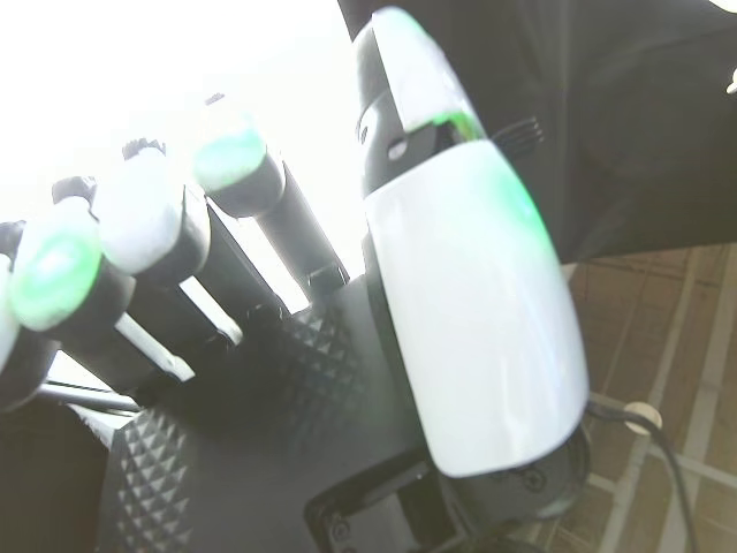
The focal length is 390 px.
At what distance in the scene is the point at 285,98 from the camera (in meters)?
0.448

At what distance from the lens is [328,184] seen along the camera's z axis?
1.753 ft

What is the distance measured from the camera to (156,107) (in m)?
0.367

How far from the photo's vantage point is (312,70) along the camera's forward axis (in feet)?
1.511

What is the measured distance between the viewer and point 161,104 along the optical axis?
0.368 m
